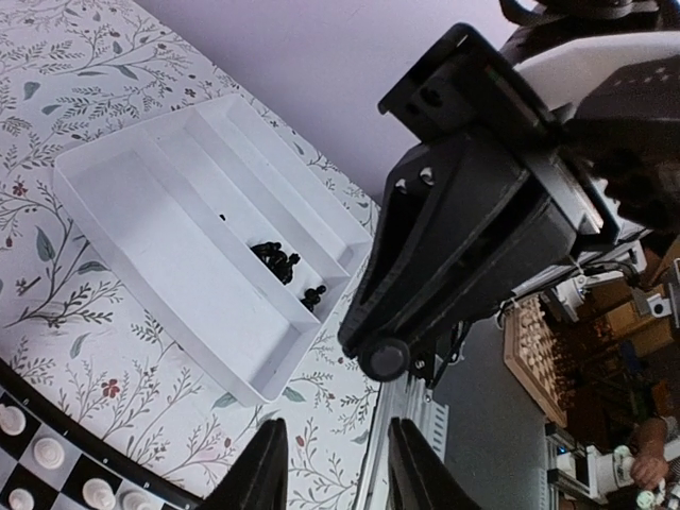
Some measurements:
How far does the arm still need to advance before the fingertips are even with the checkered board at (38,411)?
[A] 18 mm
[B] 36 mm
[C] 144 mm
[D] 71 mm
Answer: B
right shift needed to reach the white tray at (147,190)?
[A] Yes
[B] No
Answer: B
Is the checkered board at (38,411) leftward or rightward of the gripper?
[A] left
[B] right
Answer: A
In the direction the gripper is pointing, how far off is the white tray at (147,190)?
[A] 61 mm
[B] 242 mm
[C] 121 mm
Answer: B
